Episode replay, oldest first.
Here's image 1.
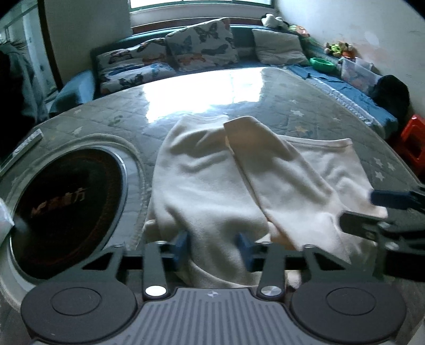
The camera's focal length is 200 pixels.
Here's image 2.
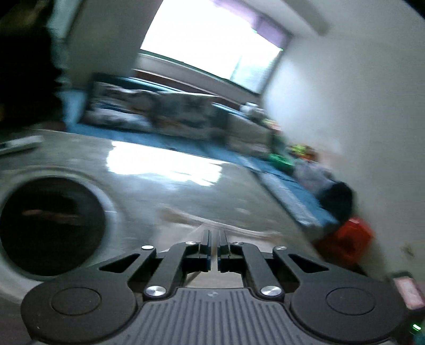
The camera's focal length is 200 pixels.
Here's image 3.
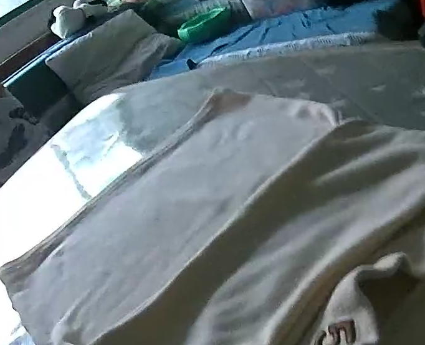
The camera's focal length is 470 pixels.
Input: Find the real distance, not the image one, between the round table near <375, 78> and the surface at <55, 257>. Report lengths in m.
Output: Between the round table near <375, 78> and the surface at <55, 257>, the distance is 0.311 m.
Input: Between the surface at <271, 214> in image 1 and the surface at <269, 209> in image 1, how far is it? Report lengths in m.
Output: The segment joining the surface at <269, 209> in image 1 and the surface at <271, 214> in image 1 has a length of 0.009 m.
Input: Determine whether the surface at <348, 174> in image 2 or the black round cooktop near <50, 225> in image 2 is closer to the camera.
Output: Looking at the surface at <348, 174> in image 2 and the black round cooktop near <50, 225> in image 2, what sits nearer the lens is the black round cooktop near <50, 225> in image 2.
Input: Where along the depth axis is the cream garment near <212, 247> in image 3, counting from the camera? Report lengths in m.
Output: The image puts the cream garment near <212, 247> in image 3 at a depth of 0.249 m.
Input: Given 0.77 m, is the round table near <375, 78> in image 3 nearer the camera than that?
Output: yep
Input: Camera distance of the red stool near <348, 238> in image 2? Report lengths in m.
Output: The z-distance from the camera to the red stool near <348, 238> in image 2 is 1.395 m.
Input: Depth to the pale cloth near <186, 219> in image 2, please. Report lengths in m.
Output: The pale cloth near <186, 219> in image 2 is at a depth of 0.375 m.
